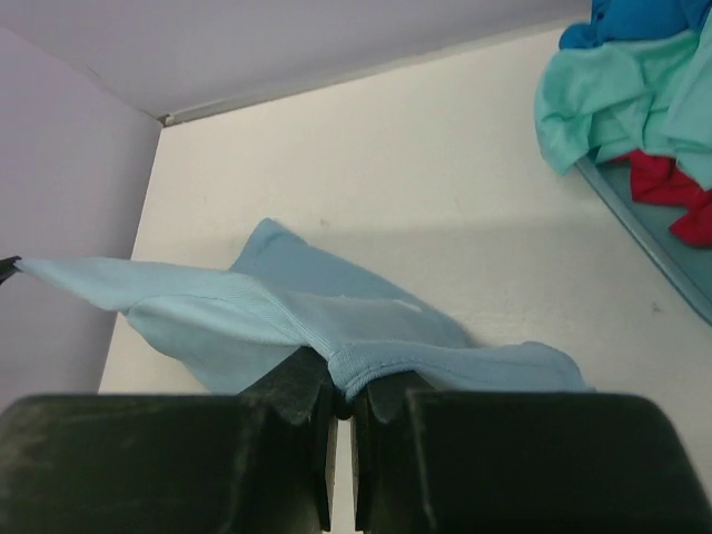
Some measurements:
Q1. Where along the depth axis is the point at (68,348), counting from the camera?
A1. The camera is 871 millimeters from the point at (68,348).

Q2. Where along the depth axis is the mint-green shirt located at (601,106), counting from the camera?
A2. The camera is 454 millimeters from the mint-green shirt located at (601,106).

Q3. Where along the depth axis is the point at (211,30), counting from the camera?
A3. The camera is 719 millimeters from the point at (211,30).

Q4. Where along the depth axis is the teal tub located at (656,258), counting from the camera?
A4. The camera is 444 millimeters from the teal tub located at (656,258).

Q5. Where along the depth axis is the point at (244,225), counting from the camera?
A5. The camera is 779 millimeters from the point at (244,225).

